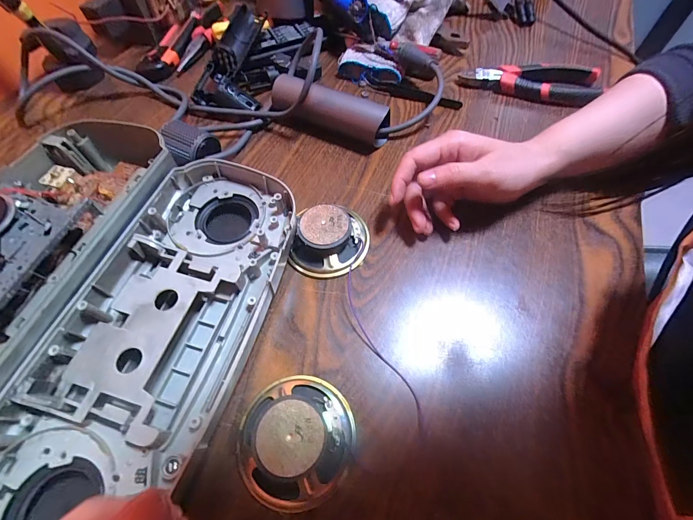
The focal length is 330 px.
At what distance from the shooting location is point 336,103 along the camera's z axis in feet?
1.079

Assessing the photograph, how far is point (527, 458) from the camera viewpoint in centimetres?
20.6

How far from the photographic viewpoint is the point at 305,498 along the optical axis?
0.190 m

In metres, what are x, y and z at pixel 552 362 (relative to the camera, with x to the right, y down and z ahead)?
(0.146, 0.073, 0.233)

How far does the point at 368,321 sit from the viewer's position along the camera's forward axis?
249 mm

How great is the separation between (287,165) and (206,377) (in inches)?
8.33

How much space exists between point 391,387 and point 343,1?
0.421m

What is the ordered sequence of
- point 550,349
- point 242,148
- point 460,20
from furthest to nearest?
1. point 460,20
2. point 242,148
3. point 550,349

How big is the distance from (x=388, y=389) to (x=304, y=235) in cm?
13.1

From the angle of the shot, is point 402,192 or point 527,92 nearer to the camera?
point 402,192

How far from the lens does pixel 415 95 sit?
382mm

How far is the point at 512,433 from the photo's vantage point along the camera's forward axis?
213 millimetres

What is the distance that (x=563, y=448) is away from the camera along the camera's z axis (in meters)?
0.207

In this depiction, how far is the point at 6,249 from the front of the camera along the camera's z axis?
0.715ft

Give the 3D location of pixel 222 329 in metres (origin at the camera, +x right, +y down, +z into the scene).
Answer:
(-0.088, 0.049, 0.233)

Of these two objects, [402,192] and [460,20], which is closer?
[402,192]

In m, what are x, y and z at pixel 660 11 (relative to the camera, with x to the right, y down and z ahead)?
(1.172, -0.926, 1.221)

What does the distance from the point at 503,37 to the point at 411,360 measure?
0.473 metres

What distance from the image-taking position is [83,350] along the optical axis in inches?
8.11

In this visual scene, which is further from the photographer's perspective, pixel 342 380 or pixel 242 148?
pixel 242 148

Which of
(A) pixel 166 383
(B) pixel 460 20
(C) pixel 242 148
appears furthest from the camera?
(B) pixel 460 20

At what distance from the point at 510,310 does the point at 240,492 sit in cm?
22.2

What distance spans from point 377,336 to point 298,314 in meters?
0.063
